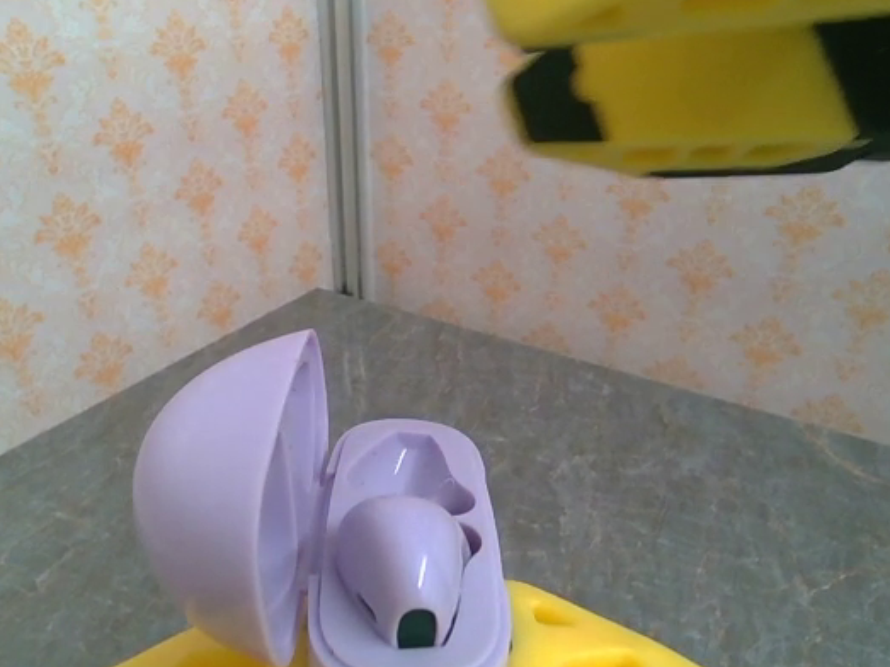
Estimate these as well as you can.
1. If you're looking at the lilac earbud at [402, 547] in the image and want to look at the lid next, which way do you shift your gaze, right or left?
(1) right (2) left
(2) left
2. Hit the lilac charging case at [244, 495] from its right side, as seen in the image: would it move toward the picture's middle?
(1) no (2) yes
(1) no
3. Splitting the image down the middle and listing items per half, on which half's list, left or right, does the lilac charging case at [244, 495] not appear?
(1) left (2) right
(2) right
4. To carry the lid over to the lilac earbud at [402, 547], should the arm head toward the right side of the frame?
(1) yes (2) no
(1) yes
